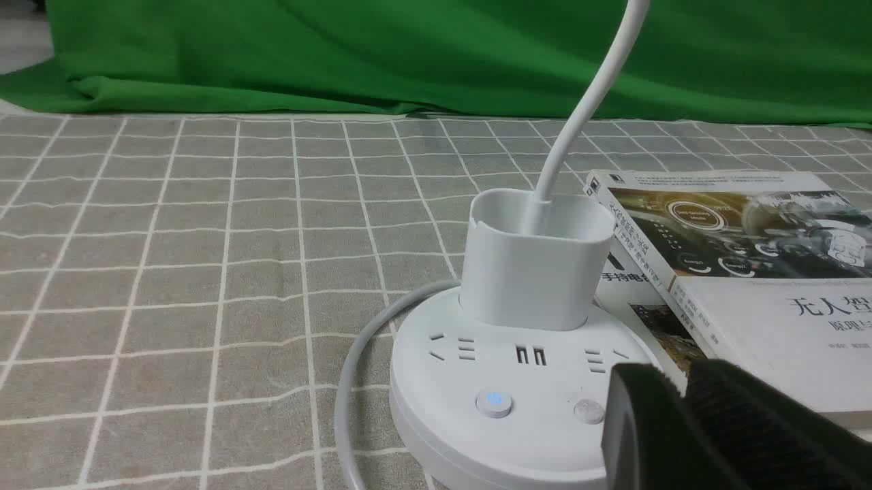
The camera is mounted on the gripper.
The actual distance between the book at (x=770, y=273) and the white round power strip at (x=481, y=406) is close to 8.5 inches.
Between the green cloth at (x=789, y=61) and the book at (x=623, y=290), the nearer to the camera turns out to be the book.
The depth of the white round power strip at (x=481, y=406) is 10.4 inches.
